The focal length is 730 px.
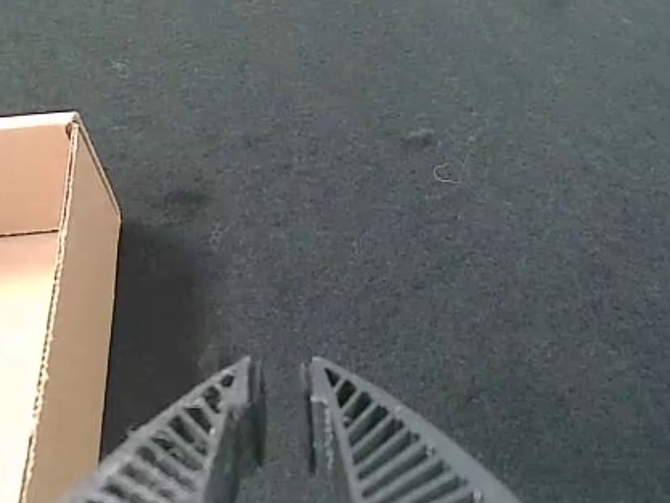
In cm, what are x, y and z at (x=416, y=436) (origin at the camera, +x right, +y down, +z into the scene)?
(1.2, 2.8, 11.0)

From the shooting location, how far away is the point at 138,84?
34.6 cm

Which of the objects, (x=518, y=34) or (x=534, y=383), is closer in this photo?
(x=534, y=383)

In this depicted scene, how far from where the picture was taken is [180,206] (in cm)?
30.1

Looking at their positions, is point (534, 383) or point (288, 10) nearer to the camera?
point (534, 383)

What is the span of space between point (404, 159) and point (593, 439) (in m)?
0.134

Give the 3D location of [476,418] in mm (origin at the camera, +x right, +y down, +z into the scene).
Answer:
(47, 55, 240)

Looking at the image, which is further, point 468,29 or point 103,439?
point 468,29

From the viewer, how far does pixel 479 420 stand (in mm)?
239

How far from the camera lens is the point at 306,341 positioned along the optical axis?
0.857 ft

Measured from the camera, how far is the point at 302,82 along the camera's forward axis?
13.34 inches

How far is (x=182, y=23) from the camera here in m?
0.370

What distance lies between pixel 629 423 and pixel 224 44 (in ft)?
0.815

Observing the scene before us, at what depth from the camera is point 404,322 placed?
0.861 feet

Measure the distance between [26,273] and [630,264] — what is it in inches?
9.12

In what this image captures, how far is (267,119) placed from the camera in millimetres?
326

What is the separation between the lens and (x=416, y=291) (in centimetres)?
26.9

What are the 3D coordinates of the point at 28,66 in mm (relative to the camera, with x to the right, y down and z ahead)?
(-151, -91, 361)

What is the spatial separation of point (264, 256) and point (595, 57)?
0.179 metres

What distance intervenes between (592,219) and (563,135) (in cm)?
4.5

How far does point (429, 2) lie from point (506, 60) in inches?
2.19
